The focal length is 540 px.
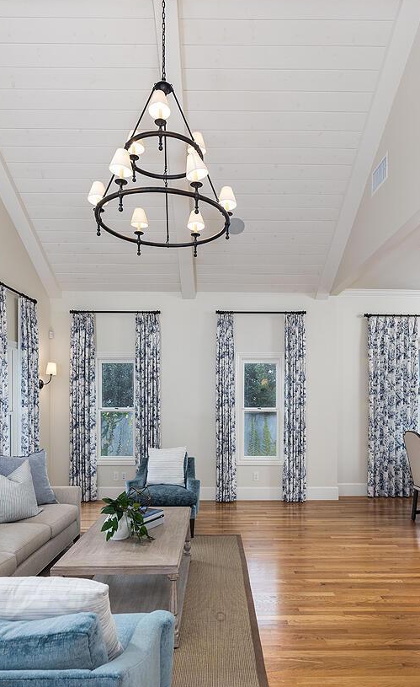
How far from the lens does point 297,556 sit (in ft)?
16.0

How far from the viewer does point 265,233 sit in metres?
6.19

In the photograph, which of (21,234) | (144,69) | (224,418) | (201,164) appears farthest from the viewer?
(224,418)

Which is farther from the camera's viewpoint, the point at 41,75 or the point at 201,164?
the point at 41,75

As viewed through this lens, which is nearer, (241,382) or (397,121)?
(397,121)

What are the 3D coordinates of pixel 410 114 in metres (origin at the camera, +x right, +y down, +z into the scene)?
(1.61, -1.84, 4.35)

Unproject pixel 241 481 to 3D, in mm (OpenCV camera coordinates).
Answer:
(436, 1878, 7369)

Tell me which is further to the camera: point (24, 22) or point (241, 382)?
point (241, 382)

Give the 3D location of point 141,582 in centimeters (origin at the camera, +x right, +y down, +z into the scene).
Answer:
(-51, 180, 408)

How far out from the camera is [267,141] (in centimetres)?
511

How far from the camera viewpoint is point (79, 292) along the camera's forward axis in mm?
7478

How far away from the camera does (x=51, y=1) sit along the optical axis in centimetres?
408

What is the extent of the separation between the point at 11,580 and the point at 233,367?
5.66m

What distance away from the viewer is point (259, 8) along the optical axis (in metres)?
4.10

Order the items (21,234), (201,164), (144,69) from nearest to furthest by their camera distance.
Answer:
1. (201,164)
2. (144,69)
3. (21,234)

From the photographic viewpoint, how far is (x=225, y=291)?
24.4ft

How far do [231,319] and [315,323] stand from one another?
46.1 inches

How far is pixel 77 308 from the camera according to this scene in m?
7.47

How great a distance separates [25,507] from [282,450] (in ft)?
12.8

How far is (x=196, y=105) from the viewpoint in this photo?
15.8 ft

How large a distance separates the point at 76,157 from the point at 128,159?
245cm

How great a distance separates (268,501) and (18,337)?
3.81m

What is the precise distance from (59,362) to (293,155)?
13.6ft
